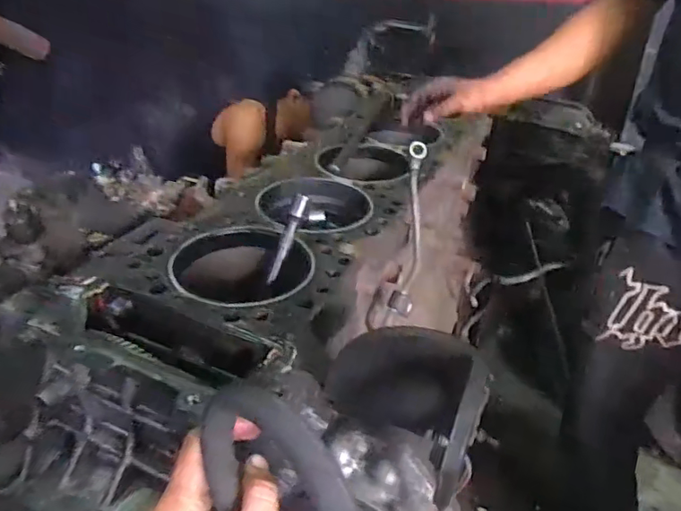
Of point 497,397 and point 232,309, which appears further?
point 497,397

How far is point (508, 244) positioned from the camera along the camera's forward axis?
1276mm

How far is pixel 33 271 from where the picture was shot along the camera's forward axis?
615 mm

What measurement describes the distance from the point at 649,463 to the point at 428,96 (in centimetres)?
108.0

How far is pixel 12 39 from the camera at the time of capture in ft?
7.251

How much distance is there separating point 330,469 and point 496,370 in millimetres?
1473

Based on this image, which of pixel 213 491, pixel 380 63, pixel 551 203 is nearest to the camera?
pixel 213 491

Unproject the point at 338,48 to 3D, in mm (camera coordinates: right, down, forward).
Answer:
(-8, -714, 1872)

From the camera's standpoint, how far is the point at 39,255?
2.009 feet

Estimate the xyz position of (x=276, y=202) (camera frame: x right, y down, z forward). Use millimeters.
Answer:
(-84, -70, 707)

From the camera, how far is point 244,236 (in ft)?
2.107

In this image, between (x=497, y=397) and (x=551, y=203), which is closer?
(x=551, y=203)

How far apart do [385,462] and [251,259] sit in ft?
1.047

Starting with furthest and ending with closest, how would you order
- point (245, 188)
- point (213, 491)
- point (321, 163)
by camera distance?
1. point (321, 163)
2. point (245, 188)
3. point (213, 491)

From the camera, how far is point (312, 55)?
1905 millimetres

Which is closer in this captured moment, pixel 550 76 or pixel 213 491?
pixel 213 491

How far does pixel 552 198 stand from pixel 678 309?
52.5 cm

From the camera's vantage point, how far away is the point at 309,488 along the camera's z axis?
9.36 inches

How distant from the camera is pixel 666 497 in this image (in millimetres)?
1274

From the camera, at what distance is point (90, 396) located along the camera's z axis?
0.466 m

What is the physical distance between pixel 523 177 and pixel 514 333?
1.867 ft

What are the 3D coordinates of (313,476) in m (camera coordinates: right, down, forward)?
(-0.012, 0.097, 0.238)

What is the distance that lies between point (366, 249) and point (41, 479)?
393 millimetres
